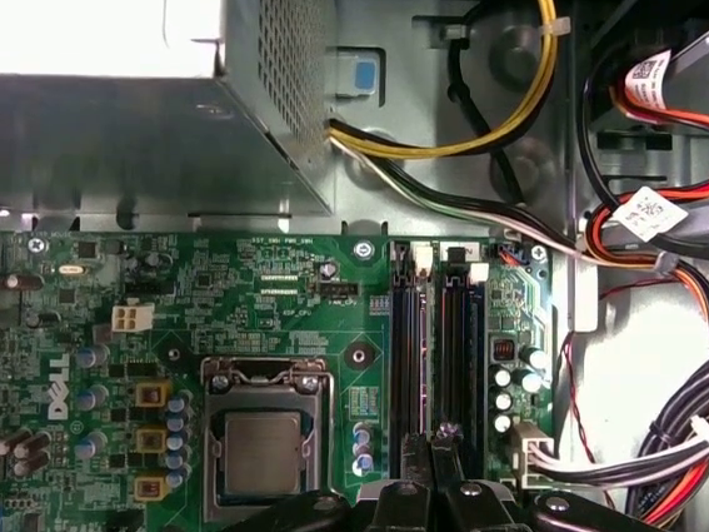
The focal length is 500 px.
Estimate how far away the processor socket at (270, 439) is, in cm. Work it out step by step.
Actual span: about 4.9 cm
Endpoints: (204, 441), (329, 438)
Apparent span = sqrt((329 - 204)^2 + (441 - 438)^2) = 125 px
Distance from the camera = focal length * actual span / apparent span = 500 * 4.9 / 125 = 19.6 cm
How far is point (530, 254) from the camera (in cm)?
20.7
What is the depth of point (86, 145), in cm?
9.8
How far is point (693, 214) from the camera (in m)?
0.132
